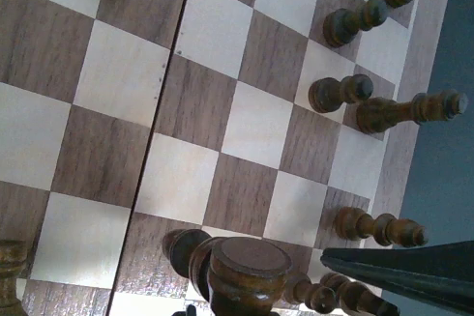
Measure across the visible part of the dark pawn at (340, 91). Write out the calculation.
Actual size ≈ 2.8 cm
Opposite edges: (309, 99), (371, 84)
Size in pixels = √((371 - 309)² + (99 - 84)²) = 64 px
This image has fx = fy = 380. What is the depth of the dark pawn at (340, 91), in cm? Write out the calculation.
Depth = focal length × actual size / size in pixels = 380 × 2.8 / 64 = 16.6 cm
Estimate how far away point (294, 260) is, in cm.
17.7
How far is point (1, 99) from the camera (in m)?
0.120
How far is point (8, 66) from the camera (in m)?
0.120
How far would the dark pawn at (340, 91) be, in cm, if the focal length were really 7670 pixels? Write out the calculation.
Depth = focal length × actual size / size in pixels = 7670 × 2.8 / 64 = 335.6 cm
